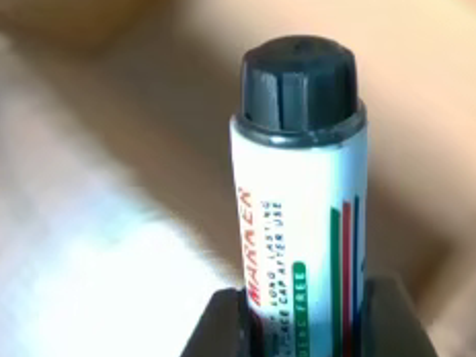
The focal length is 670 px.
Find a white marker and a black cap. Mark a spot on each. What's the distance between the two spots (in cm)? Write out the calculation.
White marker: at (298, 120), depth ~ 6.9 cm
Black cap: at (298, 68), depth ~ 6.9 cm
Offset in the image plane ~ 0.5 cm
Depth offset = 6.9 - 6.9 = 0.0 cm
Total distance = sqrt(offset in the image plane**2 + depth offset**2) = sqrt(0.5**2 + 0.0**2) = 0.5 cm
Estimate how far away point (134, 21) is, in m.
0.315
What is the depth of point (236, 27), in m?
0.310
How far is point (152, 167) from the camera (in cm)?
26.5
